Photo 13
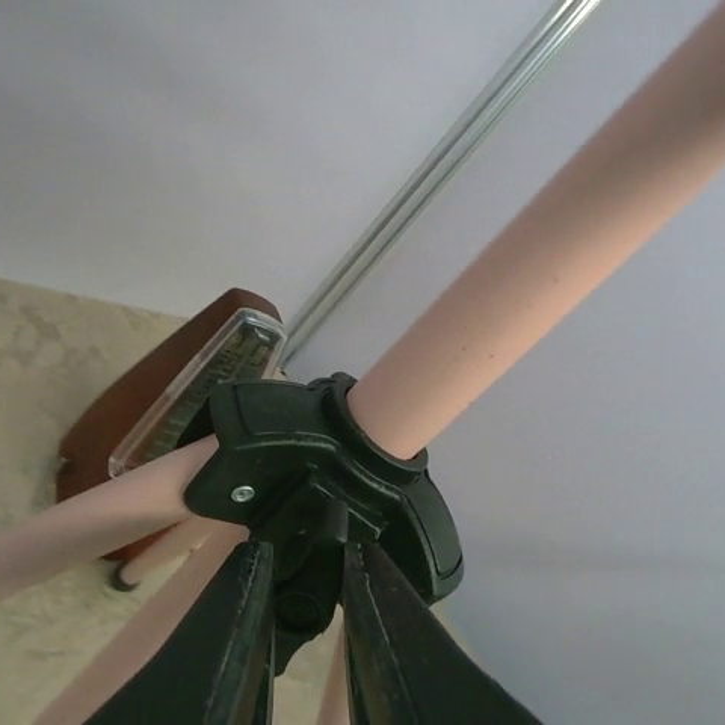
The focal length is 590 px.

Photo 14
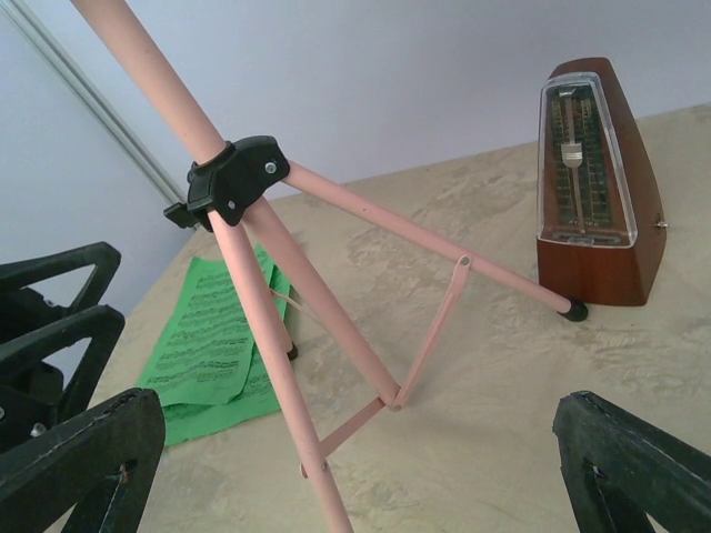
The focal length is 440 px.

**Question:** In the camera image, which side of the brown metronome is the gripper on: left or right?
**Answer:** left

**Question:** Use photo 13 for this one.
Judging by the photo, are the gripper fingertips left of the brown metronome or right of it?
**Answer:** right

